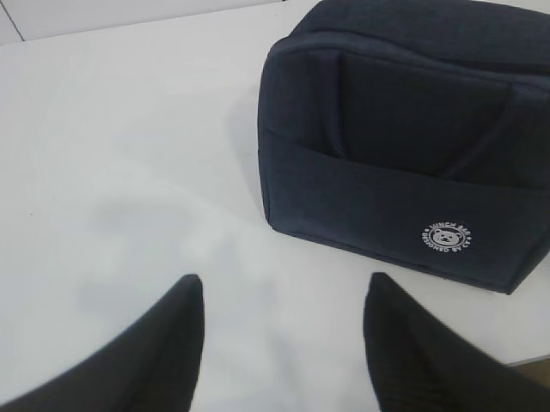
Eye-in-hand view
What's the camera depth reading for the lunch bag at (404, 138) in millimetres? roughly 273 millimetres
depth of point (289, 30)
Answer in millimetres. roughly 606 millimetres
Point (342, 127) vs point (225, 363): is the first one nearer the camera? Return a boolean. true
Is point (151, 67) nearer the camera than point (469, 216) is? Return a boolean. false
